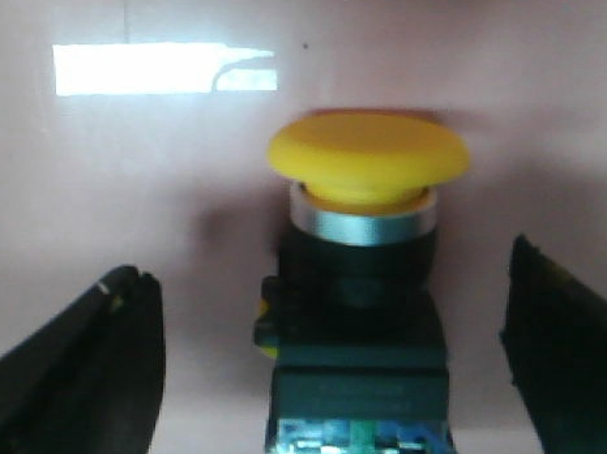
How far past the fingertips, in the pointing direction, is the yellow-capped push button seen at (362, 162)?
0.6 cm
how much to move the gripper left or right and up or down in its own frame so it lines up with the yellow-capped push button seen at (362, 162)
0.5 cm right; 2.6 cm up
